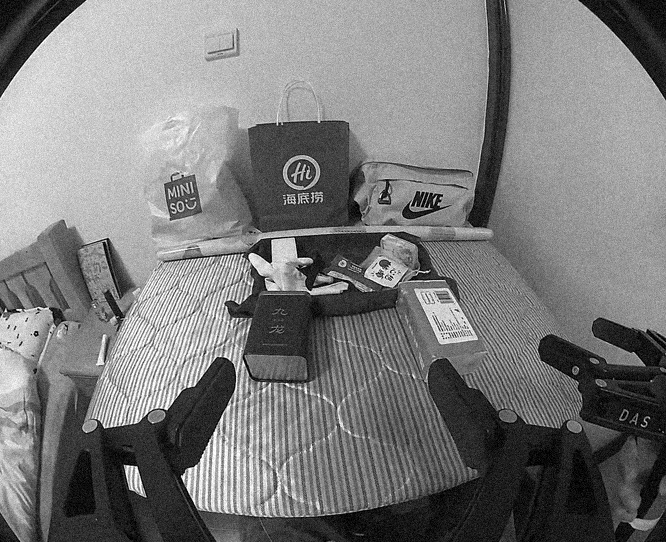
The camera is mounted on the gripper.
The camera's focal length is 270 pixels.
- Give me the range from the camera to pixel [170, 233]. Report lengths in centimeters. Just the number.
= 54.0
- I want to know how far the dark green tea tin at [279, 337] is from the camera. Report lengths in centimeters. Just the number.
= 31.6
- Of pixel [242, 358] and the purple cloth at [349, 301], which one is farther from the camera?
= purple cloth at [349, 301]
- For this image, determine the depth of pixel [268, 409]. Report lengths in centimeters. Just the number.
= 29.6
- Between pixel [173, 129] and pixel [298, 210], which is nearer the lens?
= pixel [173, 129]
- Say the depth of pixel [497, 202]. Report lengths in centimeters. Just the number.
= 75.6
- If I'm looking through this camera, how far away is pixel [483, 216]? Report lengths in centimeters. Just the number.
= 81.9
